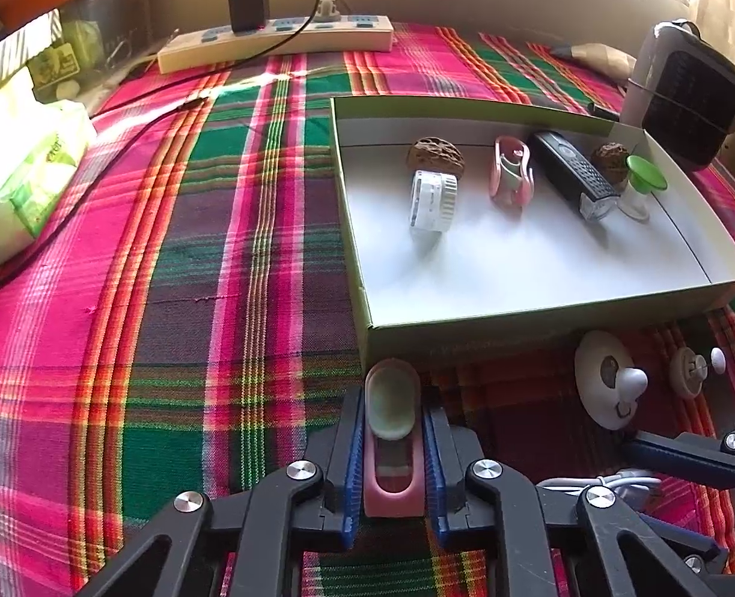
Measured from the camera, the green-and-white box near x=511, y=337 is 12.1 cm away.
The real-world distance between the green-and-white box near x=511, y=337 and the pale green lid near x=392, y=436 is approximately 5.4 cm.
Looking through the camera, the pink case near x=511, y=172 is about 18.2 cm away.
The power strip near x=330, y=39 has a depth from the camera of 30.6 cm.
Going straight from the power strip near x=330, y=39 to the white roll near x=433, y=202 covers 27.6 cm.
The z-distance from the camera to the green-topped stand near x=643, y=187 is 17.9 cm.
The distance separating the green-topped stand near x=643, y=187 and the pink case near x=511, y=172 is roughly 9.6 cm.
